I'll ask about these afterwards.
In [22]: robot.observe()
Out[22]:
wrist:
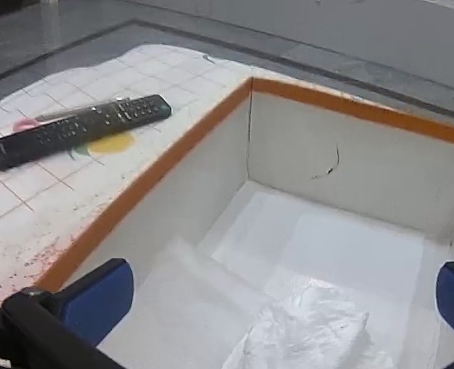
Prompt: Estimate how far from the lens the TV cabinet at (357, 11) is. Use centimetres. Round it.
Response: 166 cm.

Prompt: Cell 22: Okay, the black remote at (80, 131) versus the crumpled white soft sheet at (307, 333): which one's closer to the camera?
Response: The crumpled white soft sheet.

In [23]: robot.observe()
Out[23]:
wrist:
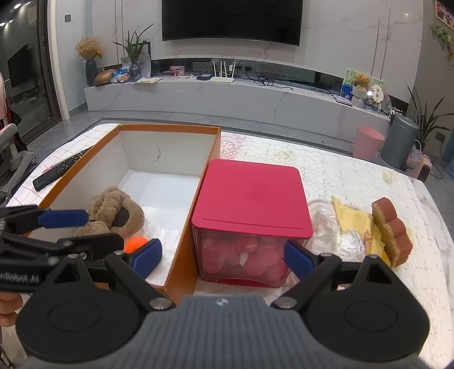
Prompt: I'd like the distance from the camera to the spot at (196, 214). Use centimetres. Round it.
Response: 21 cm.

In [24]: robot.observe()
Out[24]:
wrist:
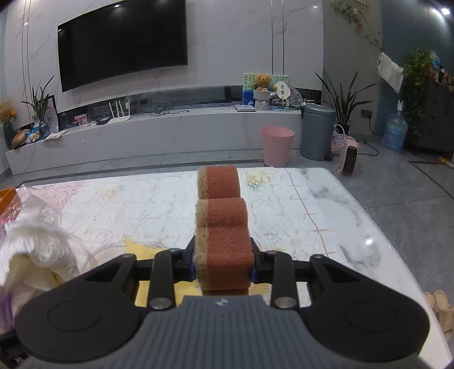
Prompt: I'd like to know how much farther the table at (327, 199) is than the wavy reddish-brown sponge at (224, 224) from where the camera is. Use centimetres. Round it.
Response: 28 cm.

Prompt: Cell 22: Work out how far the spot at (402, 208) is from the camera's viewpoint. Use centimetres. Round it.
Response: 40 cm.

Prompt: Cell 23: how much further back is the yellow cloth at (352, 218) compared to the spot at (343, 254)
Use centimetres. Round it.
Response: 10 cm.

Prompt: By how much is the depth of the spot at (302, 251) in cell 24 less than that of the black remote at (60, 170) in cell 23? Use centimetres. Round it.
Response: 15 cm.

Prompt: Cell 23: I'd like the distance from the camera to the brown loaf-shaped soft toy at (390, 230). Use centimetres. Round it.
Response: 26 cm.

